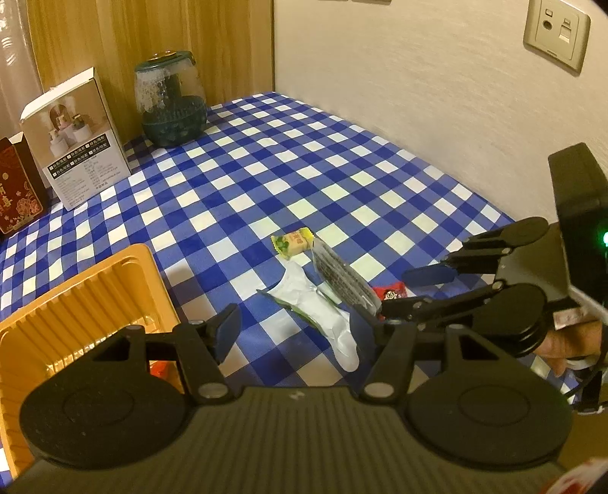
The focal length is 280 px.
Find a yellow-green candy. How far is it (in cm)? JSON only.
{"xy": [292, 243], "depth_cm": 29.7}
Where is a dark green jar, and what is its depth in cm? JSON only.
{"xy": [171, 102], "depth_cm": 39.5}
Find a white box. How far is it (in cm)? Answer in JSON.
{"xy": [76, 141], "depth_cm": 30.6}
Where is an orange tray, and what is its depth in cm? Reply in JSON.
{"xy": [76, 304], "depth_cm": 19.7}
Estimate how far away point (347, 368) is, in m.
0.206
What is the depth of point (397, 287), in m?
0.253
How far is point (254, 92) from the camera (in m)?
0.619
